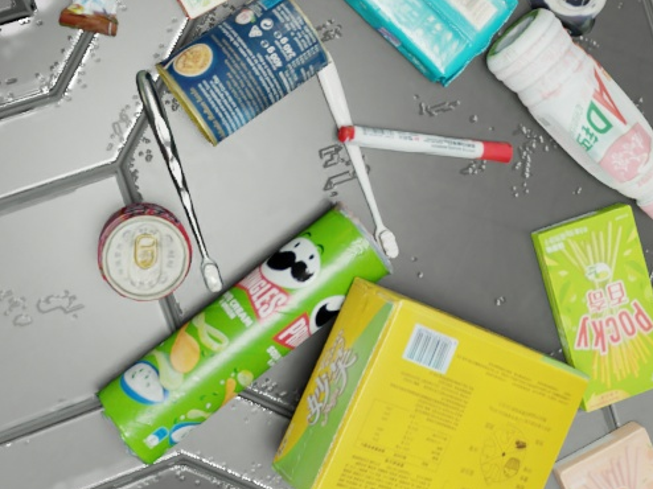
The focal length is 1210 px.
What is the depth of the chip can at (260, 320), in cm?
91.8
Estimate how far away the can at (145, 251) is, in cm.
88.7
